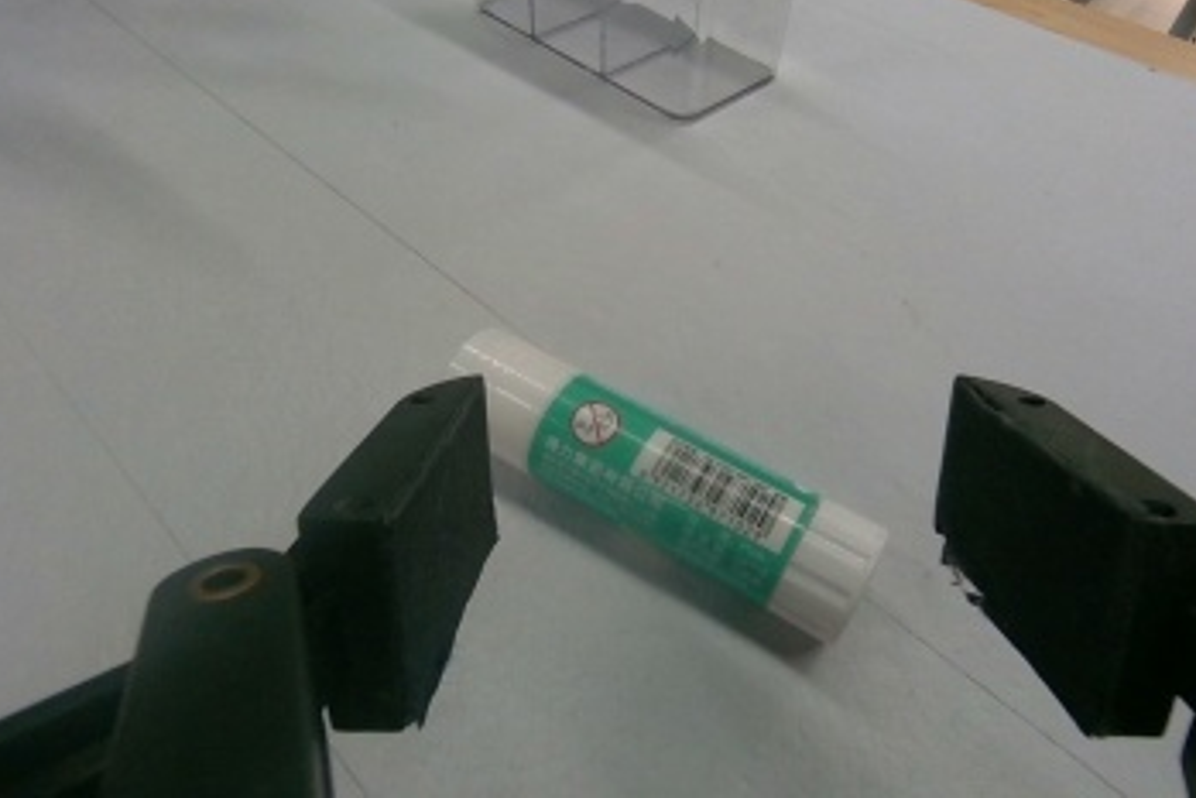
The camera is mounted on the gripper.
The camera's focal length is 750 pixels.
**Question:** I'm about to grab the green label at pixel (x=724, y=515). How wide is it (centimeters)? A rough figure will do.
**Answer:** Roughly 2 centimeters.

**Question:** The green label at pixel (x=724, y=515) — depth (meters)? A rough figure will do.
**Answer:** Roughly 0.14 meters.

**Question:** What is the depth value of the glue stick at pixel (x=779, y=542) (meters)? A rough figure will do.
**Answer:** Roughly 0.14 meters.

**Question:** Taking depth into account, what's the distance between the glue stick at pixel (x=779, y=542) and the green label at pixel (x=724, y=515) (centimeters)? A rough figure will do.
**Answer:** Roughly 1 centimeter.

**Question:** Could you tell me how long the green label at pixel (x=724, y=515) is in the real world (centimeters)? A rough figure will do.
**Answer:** Roughly 6 centimeters.

